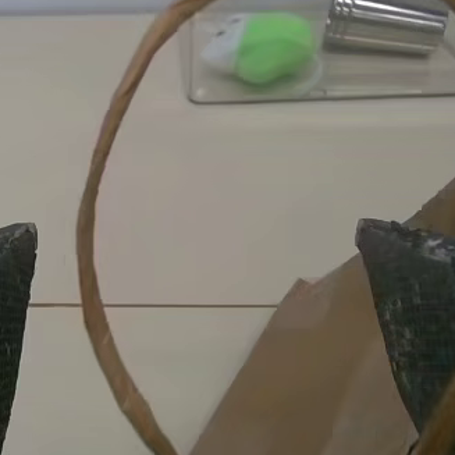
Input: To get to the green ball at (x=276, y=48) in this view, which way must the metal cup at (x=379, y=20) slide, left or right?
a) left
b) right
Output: a)
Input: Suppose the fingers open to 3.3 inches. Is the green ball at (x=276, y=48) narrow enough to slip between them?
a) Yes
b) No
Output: a)
